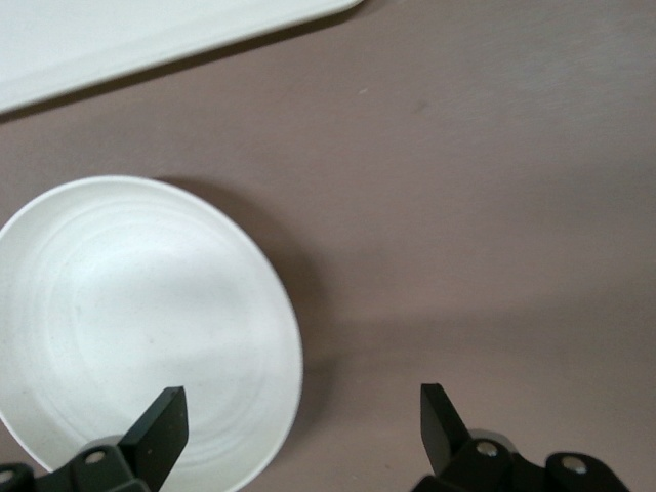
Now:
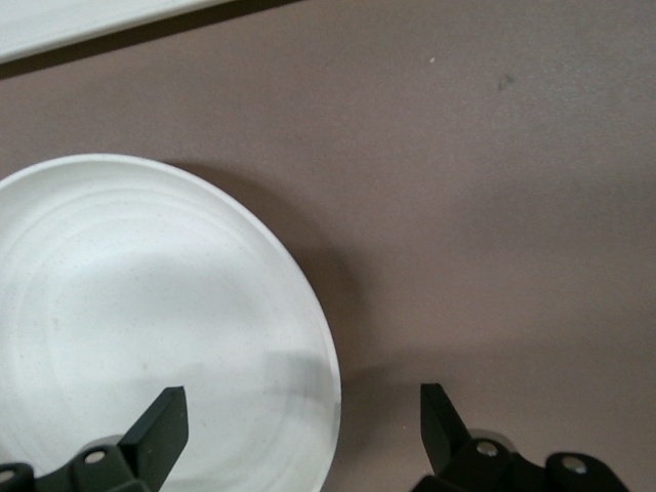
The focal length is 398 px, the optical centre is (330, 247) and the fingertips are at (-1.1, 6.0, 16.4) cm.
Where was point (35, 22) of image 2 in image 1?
[52, 74]
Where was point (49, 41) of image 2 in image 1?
[63, 88]
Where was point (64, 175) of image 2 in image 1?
[79, 193]
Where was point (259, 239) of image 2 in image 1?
[236, 238]
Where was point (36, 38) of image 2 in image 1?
[53, 86]
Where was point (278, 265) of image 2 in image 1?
[252, 257]
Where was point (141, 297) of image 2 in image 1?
[146, 286]
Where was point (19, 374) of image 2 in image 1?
[51, 352]
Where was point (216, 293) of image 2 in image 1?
[205, 280]
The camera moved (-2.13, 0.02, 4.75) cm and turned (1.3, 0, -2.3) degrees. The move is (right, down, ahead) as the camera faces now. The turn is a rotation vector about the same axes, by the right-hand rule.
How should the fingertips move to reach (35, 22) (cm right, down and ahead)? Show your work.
Same point in image 1: (52, 74)
Lens distortion: small
Without the rotation = (52, 74) rotated by (-1.3, 0, 2.3) degrees = (62, 74)
Shift in y = 74 - 22 = 52 px
Pixels from centre = 74 - 247 = -173 px
Depth = (focal length × move down - pixels from centre × move ahead) / shift = (398 × 0.02 - (-173) × 4.75) / 52 = (7.96 - (-821.75)) / 52 = 829.71 / 52 = 16.0 cm
Right of the camera ≈ -12.0 cm
Down from the camera ≈ -9.2 cm
From the fingertips = (right, down, depth) - fingertips = (-12.0, -9.2, 16.0) - (-1.1, 6.0, 16.4) = (-10.9, -15.2, -0.4) cm
Between the fingers? no
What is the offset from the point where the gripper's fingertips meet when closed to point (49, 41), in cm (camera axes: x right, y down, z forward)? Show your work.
Same point in image 1: (63, 88)
Lens distortion: small
Without the rotation = (63, 88) rotated by (-1.3, 0, 2.3) degrees = (72, 88)
Shift in y = 88 - 41 = 47 px
Pixels from centre = 88 - 247 = -159 px
Depth = (focal length × move down - pixels from centre × move ahead) / shift = (398 × 0.02 - (-159) × 4.75) / 47 = (7.96 - (-755.25)) / 47 = 763.21 / 47 = 16.2 cm
Right of the camera ≈ -11.6 cm
Down from the camera ≈ -8.5 cm
From the fingertips = (right, down, depth) - fingertips = (-11.6, -8.5, 16.2) - (-1.1, 6.0, 16.4) = (-10.5, -14.5, -0.2) cm
Between the fingers? no
